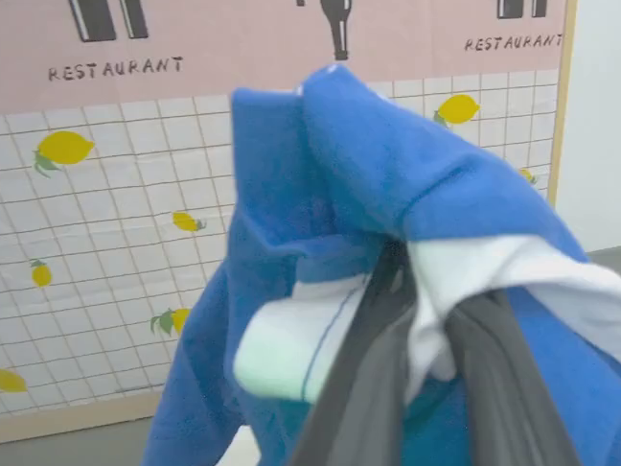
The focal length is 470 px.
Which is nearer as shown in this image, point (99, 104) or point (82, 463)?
point (99, 104)

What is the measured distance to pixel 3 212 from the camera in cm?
79.3

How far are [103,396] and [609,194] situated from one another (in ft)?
3.901

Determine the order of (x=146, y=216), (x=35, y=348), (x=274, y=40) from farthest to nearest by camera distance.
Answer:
(x=35, y=348), (x=146, y=216), (x=274, y=40)

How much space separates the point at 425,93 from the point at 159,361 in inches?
27.07

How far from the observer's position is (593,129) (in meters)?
0.959

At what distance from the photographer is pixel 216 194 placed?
800mm

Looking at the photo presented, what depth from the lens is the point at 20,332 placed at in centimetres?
90.6

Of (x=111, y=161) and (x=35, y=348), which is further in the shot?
(x=35, y=348)

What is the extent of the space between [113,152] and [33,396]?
515 millimetres

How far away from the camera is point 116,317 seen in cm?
90.4

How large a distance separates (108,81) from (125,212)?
0.203 meters

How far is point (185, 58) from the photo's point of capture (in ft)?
2.284

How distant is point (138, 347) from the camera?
941 millimetres

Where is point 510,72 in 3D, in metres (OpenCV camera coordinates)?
(0.329, -0.269, 0.723)

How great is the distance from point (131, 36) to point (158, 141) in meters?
0.149

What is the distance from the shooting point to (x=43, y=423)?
1016 mm

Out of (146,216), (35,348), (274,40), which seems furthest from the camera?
(35,348)

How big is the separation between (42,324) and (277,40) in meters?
0.621

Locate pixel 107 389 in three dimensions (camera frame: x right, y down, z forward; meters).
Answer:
(-0.370, 0.290, 0.987)

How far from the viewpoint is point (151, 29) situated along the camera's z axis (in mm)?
674

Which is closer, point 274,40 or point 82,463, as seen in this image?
point 274,40

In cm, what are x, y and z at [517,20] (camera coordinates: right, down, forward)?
(32.5, -34.2, 68.4)
